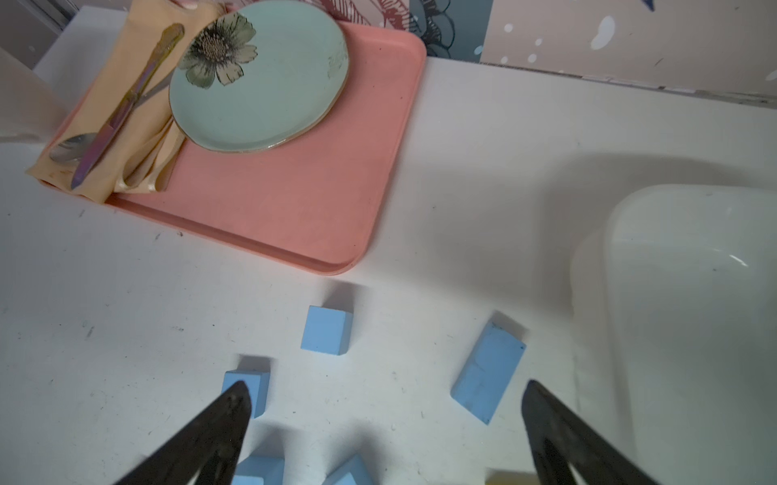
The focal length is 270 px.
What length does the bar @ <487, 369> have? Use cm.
5.9 cm
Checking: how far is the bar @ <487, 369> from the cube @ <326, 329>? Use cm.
12.1 cm
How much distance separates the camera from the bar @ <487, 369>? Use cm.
19.8 cm
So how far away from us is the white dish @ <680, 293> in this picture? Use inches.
8.5 in
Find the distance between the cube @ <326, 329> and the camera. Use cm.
20.3 cm
